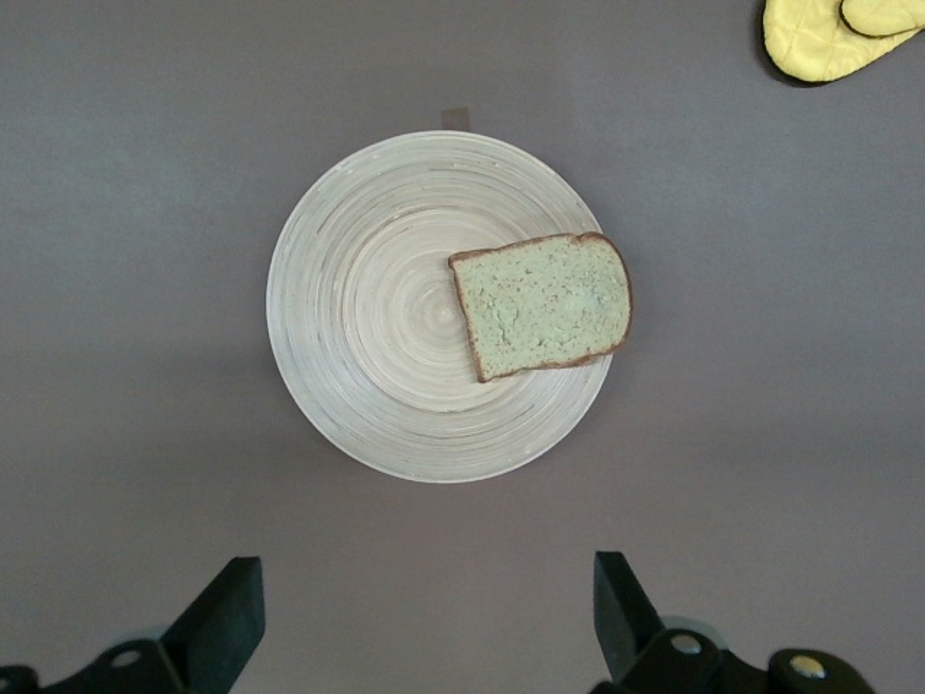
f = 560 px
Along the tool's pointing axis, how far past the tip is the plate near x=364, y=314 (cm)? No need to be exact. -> 35 centimeters forward.
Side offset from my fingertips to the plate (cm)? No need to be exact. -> Approximately 8 centimeters left.
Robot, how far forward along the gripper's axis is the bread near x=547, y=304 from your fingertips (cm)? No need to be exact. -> The bread near x=547, y=304 is 32 centimeters ahead.
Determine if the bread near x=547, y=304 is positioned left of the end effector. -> No.
